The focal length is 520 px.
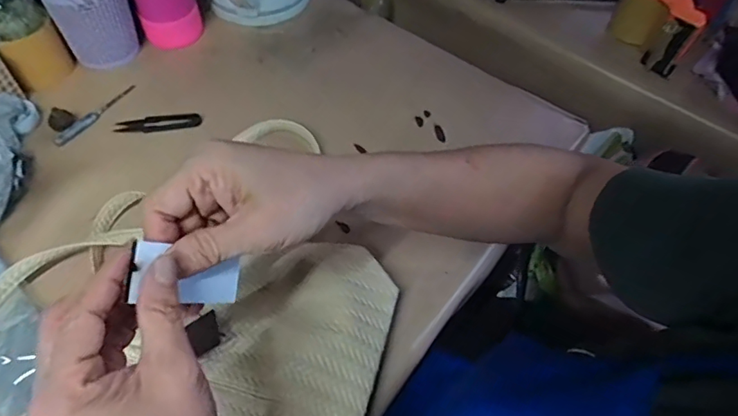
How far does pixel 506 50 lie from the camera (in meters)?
0.83

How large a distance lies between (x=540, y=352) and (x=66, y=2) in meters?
0.62

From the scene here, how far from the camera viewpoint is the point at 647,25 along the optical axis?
34.75 inches

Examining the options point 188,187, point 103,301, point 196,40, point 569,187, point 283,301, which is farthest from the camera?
point 196,40

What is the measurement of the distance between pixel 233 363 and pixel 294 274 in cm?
9.3

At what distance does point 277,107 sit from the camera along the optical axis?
0.64m

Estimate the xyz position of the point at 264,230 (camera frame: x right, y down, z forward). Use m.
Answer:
(-0.055, 0.012, 0.272)

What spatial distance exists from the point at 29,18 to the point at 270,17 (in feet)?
0.96

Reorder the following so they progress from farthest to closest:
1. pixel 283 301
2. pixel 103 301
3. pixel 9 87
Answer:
pixel 9 87 → pixel 283 301 → pixel 103 301

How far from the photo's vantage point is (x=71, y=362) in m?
0.23

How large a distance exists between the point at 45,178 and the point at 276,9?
0.37 m

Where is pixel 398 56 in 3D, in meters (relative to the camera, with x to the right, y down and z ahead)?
(0.038, -0.198, 0.679)

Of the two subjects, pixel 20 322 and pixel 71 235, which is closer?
pixel 20 322

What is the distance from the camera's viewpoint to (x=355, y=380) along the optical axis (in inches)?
16.22

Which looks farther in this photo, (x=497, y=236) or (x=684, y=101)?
(x=684, y=101)

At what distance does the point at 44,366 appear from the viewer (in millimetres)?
229

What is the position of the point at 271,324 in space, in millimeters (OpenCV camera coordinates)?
(-76, 92, 405)

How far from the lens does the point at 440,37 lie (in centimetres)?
86.0

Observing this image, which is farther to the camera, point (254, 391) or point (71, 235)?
point (71, 235)

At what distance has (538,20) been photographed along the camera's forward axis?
83.8 cm

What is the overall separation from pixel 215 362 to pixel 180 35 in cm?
47.7

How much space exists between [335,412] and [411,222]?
0.16 m

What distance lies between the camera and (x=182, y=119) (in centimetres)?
62.4
